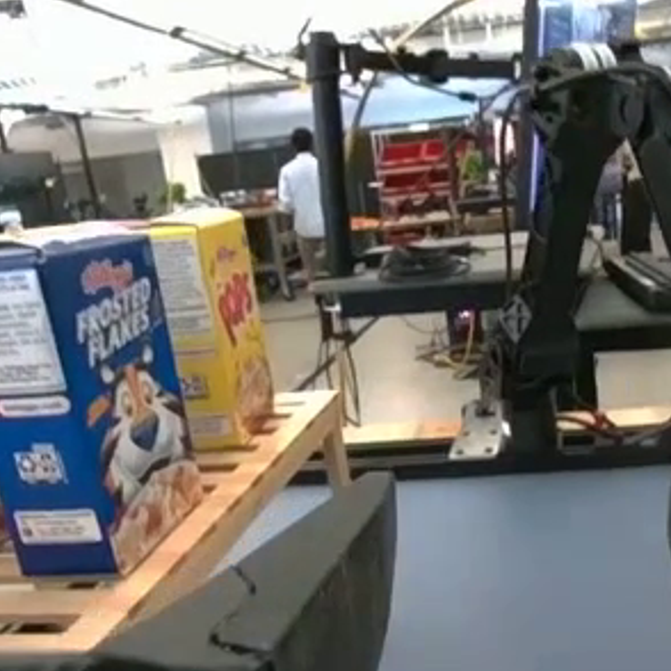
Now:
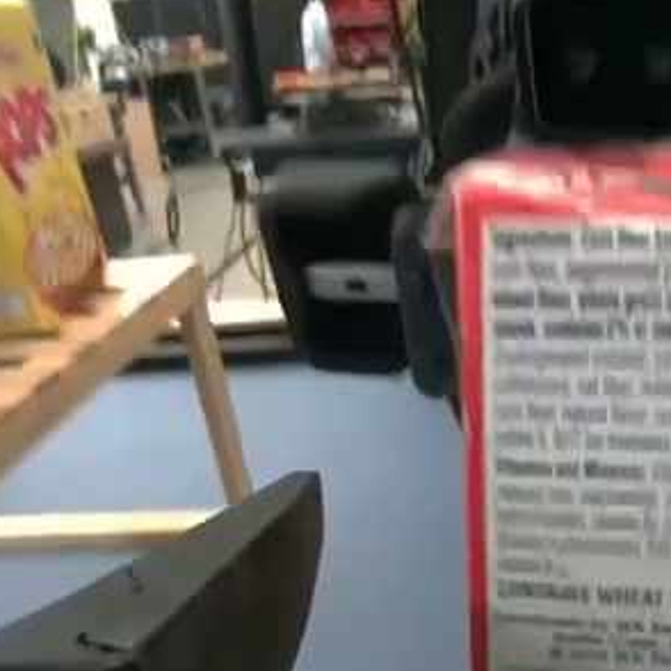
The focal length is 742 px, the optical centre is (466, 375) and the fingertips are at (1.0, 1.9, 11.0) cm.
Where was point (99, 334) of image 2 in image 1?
[281, 447]
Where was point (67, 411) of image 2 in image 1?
[264, 505]
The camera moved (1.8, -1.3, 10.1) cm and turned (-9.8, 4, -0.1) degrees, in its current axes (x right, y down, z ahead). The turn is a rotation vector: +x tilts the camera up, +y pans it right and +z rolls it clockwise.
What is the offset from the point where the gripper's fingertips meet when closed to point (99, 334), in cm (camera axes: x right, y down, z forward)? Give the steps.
Match in image 1: (281, 447)
Lens distortion: small
Corrected for the turn = (281, 447) rotated by (9.8, -4, 0.1) degrees = (225, 320)
Parallax in x = 225 - 99 = 126 px
Pixels from centre = 225 - 466 = -241 px
Depth = (focal length × move right - pixels from centre × move ahead) / parallax = (742 × 1.8 - (-241) × 10.1) / 126 = (1335.6 - (-2434.1)) / 126 = 3769.7 / 126 = 29.9 cm
Right of the camera = (x - centre x) × depth / focal length = (99 - 466) × 29.9 / 742 = -14.8 cm
Down from the camera = (y - centre y) × depth / focal length = (334 - 375) × 29.9 / 742 = -1.7 cm
Offset = (right, down, depth) - fingertips = (-14.8, -1.7, 29.9) - (1.0, 1.9, 11.0) = (-15.8, -3.6, 18.9) cm
Between the fingers? no
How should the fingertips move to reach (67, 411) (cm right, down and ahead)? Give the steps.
Match in image 1: (264, 505)
Lens distortion: small
Corrected for the turn = (264, 505) rotated by (9.8, -4, 0.1) degrees = (211, 378)
Parallax in x = 211 - 67 = 144 px
Pixels from centre = 211 - 466 = -255 px
Depth = (focal length × move right - pixels from centre × move ahead) / parallax = (742 × 1.8 - (-255) × 10.1) / 144 = (1335.6 - (-2575.5)) / 144 = 3911.1 / 144 = 27.2 cm
Right of the camera ≈ -14.8 cm
Down from the camera ≈ 1.4 cm
Offset = (right, down, depth) - fingertips = (-14.8, 1.4, 27.2) - (1.0, 1.9, 11.0) = (-15.8, -0.5, 16.2) cm
Between the fingers? no
